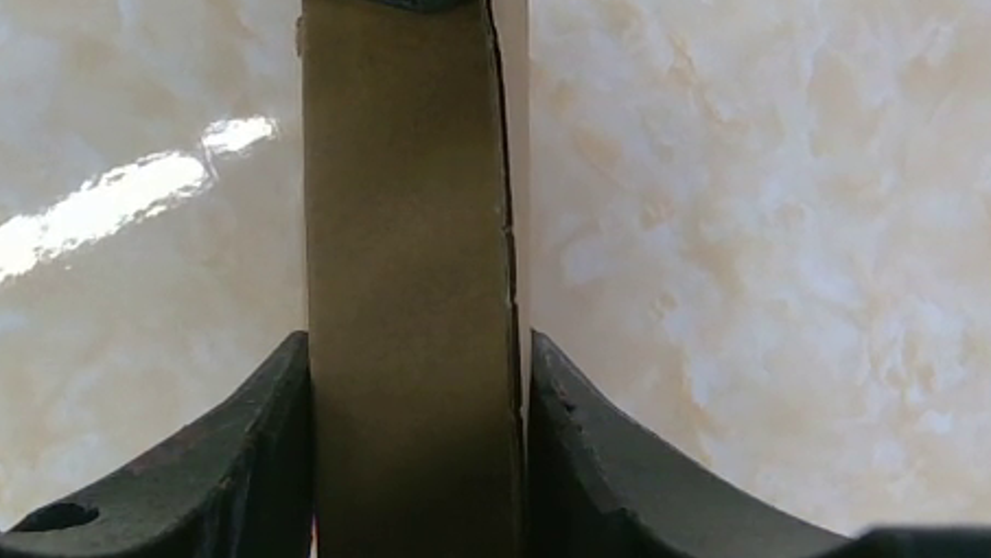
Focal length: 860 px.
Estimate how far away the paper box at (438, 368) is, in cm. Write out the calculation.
True size: about 2.8 cm
Opposite edges: (312, 373), (513, 366)
Size in the image = sqrt((513 - 312)^2 + (373 - 366)^2) = 201 px
Depth = focal length * true size / size in the image = 860 * 2.8 / 201 = 12.0 cm
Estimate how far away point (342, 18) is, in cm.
11.7
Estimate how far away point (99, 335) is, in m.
0.238
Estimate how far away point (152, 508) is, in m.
0.076
